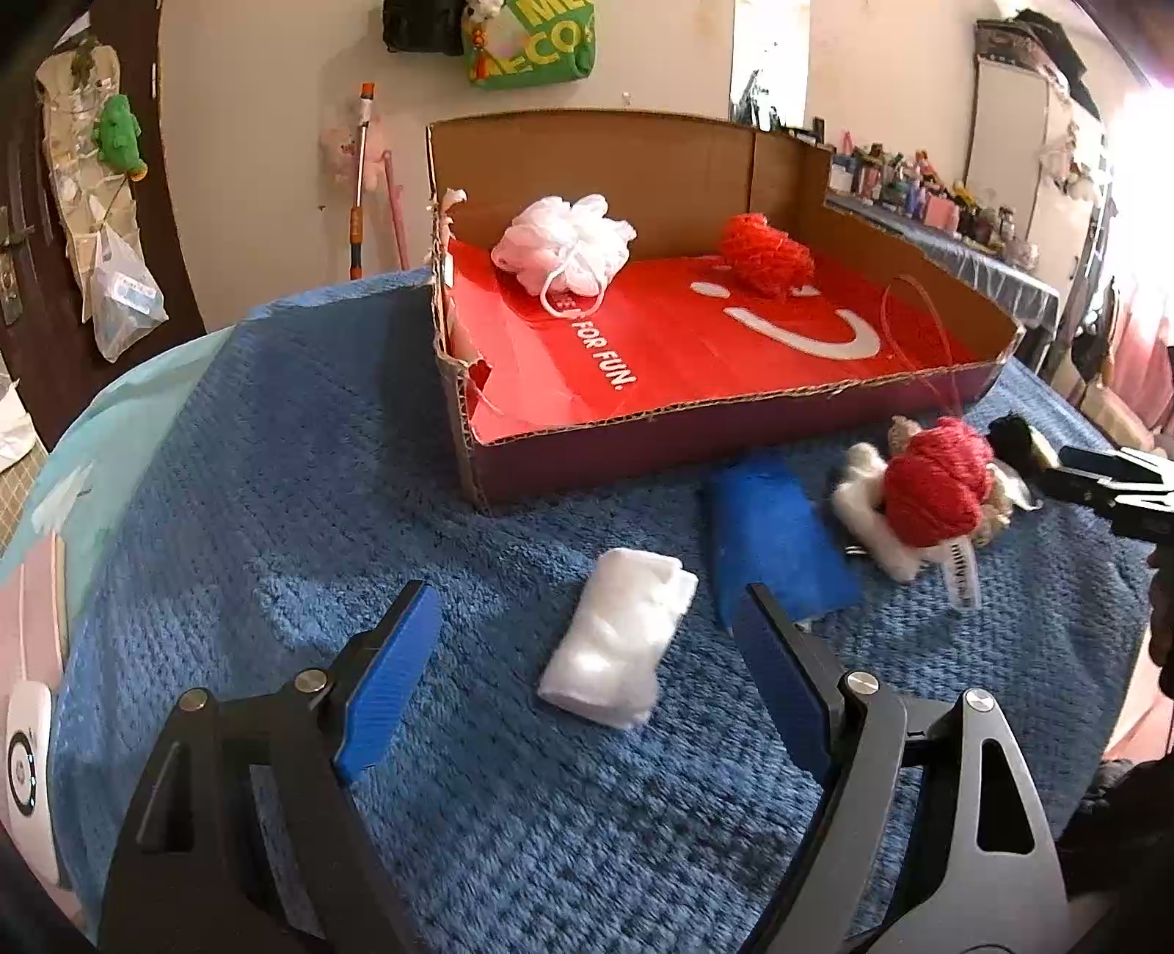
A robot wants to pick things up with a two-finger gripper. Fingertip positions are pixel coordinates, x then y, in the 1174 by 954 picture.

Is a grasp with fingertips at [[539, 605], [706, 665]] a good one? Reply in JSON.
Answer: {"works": true}

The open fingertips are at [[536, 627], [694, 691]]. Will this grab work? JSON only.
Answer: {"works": true}

